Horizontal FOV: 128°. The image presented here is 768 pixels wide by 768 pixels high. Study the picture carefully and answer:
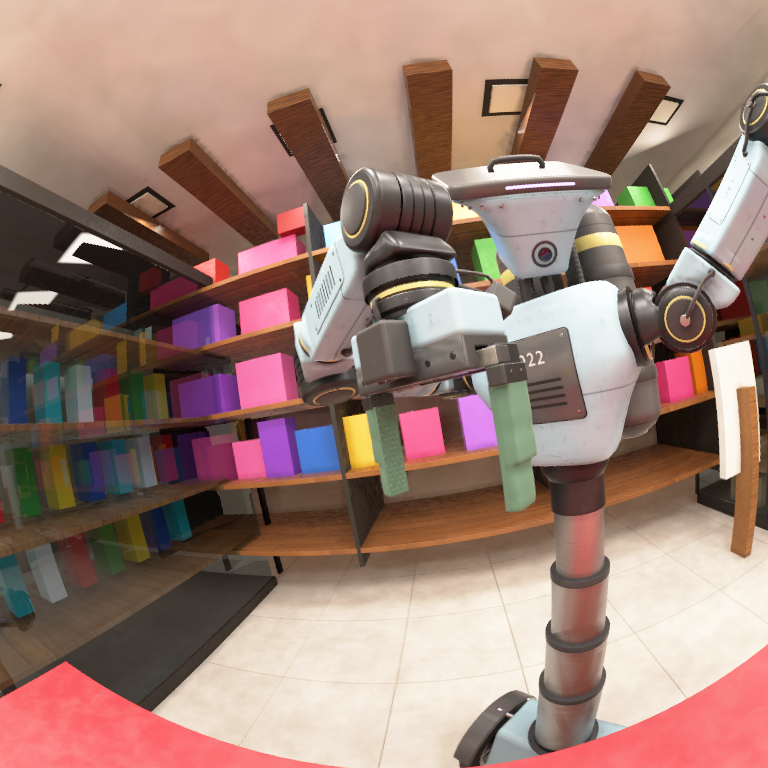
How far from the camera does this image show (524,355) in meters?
0.494

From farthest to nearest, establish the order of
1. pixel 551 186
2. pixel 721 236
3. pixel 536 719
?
pixel 536 719, pixel 551 186, pixel 721 236

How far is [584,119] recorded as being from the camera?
176.0 cm

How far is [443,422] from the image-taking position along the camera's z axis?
2.941 metres

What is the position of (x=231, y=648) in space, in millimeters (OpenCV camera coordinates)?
(-940, 1630, 1522)

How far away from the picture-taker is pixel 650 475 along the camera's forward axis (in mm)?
1907

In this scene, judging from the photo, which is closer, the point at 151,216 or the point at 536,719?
the point at 536,719

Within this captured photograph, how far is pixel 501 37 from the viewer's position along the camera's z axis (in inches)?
44.27

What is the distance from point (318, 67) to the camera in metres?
1.293

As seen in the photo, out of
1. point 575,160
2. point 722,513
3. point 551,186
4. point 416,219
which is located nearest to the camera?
point 416,219

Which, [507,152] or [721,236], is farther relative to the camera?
[507,152]

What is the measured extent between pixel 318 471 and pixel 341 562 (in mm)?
1221

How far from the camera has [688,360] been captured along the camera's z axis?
1881 mm

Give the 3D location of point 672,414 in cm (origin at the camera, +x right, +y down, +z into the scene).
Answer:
(260.5, 27.5, 231.8)

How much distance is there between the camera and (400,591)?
2.158 meters

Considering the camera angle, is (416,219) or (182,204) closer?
(416,219)

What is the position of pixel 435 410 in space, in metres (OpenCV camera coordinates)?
(0.326, 0.168, 2.148)

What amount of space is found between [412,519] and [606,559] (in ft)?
6.629

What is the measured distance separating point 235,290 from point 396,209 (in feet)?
8.281

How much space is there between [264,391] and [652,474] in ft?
9.490

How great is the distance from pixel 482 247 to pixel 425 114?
96.6 cm

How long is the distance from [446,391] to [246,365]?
200.7 centimetres

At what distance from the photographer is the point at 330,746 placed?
804 mm
